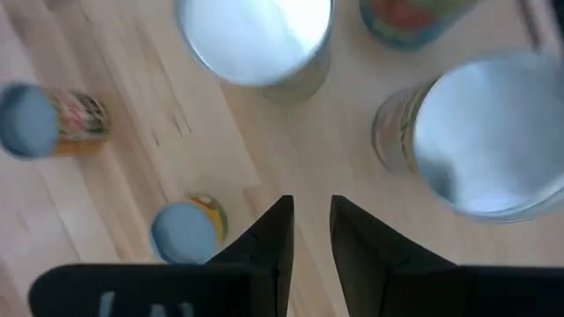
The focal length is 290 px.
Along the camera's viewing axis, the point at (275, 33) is 11.7 centimetres out.
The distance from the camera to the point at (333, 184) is 21.8 centimetres.
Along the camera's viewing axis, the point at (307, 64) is 12.0 centimetres out.
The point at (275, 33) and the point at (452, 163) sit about 8.8 centimetres from each other.
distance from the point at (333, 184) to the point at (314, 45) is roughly 12.3 centimetres
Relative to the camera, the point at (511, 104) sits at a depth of 10.6 centimetres.
